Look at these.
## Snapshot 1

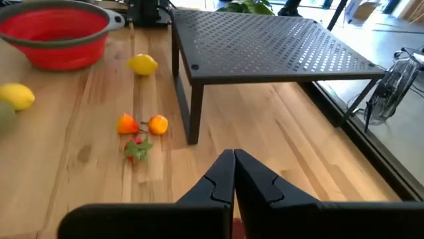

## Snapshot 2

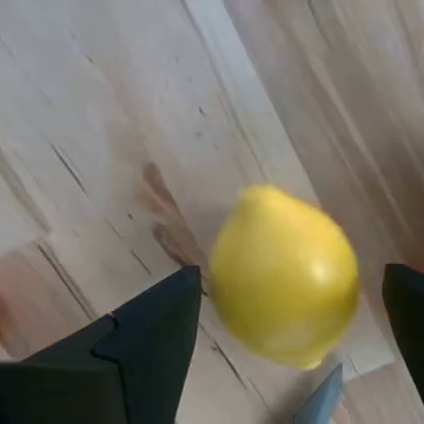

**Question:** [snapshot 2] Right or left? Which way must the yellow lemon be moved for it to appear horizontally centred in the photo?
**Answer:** left

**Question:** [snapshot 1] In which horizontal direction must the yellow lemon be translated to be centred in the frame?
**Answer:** right

